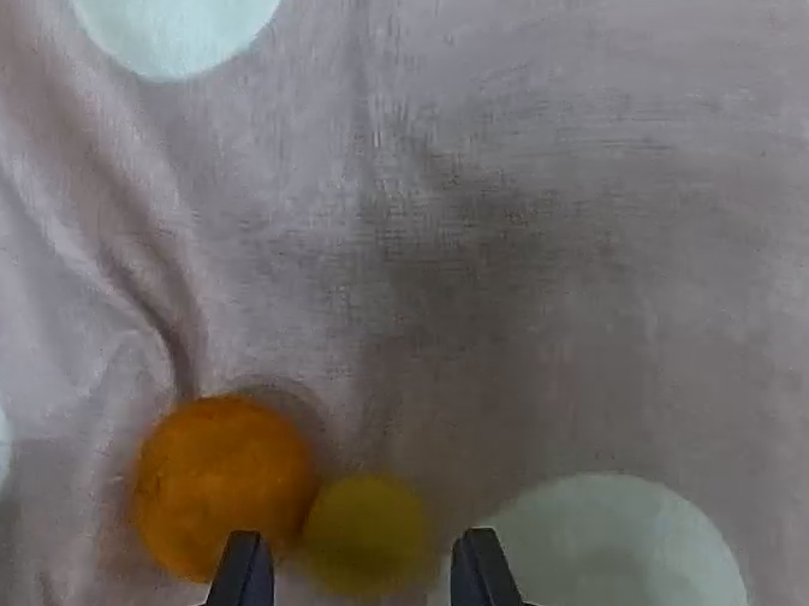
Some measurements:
Operator: With respect to the small yellow fruit at (366, 535), what is the relative position of the orange at (221, 481) along the camera's left/right, up/down and forward/back axes? Report lengths in cm.
Robot: 2.9cm to the left, 1.0cm up, 0.3cm forward
Operator: Based on the image, is the small yellow fruit at (366, 535) less than 4cm across? Reply YES or NO.
Robot: YES
